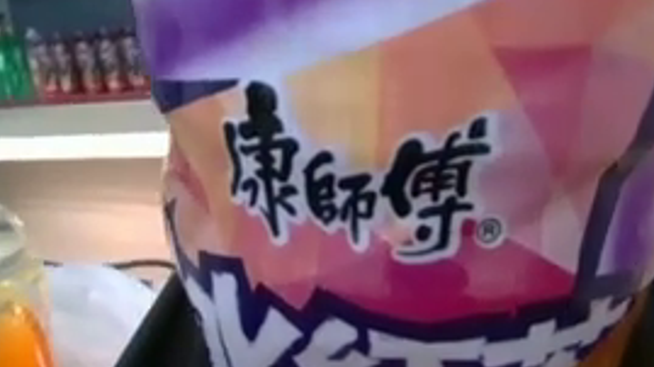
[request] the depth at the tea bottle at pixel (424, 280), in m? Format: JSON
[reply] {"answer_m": 0.072}
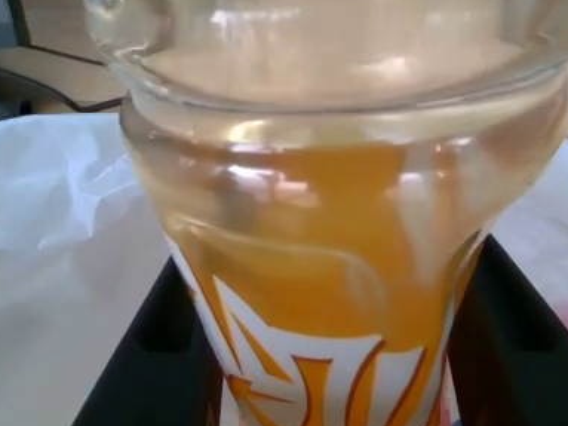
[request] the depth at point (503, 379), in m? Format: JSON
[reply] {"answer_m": 0.071}
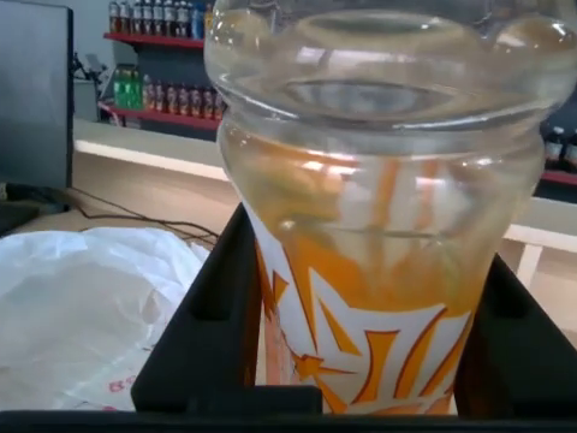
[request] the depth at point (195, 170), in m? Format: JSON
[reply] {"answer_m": 0.588}
